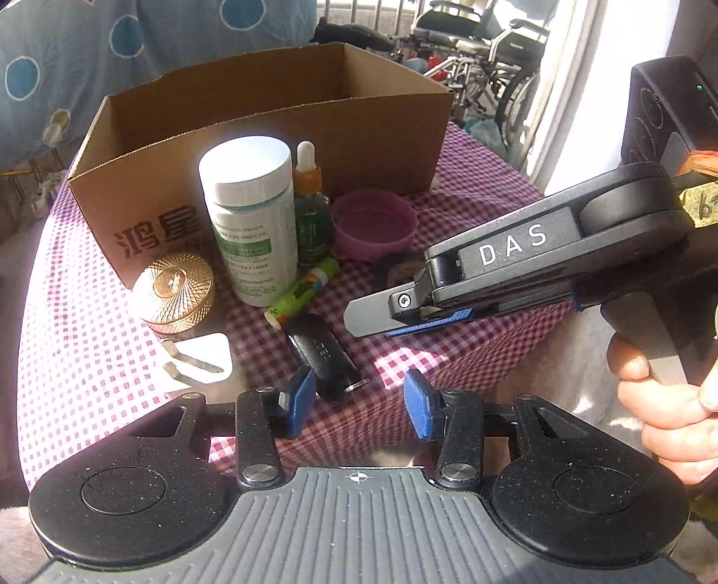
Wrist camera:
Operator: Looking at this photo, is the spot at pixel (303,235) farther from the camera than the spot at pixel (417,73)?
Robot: No.
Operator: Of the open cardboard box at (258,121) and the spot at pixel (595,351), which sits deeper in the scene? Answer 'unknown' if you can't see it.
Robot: The spot at pixel (595,351).
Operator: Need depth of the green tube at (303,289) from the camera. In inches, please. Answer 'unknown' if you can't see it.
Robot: 8.5 inches.
